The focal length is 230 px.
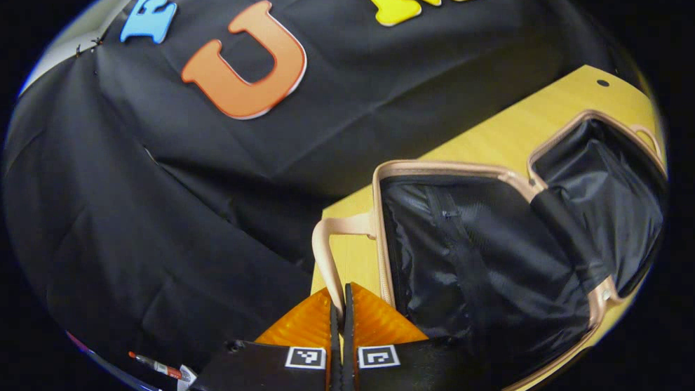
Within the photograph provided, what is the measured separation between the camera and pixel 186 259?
1.402 ft

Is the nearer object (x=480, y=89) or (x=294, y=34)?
(x=294, y=34)

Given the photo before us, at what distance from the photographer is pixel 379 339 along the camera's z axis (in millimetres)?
77

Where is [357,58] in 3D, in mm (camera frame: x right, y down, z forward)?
(22, -321, 379)

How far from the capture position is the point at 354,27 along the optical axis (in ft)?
1.094

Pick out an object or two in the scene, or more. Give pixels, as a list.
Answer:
- open suitcase (493, 266)

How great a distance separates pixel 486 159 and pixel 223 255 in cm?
67.0

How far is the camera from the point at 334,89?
1.385 ft

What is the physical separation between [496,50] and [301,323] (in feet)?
2.099

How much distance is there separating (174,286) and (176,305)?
5.8 centimetres

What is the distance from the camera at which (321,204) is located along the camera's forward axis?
611 mm

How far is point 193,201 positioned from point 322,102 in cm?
43.3

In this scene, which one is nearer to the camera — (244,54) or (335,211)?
(244,54)

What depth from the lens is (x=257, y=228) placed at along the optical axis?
1.926ft

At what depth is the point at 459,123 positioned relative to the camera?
46.1cm

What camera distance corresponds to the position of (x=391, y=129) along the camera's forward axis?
0.476 meters

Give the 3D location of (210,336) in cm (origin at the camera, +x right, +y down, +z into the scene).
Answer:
(-35.2, 42.0, 38.1)
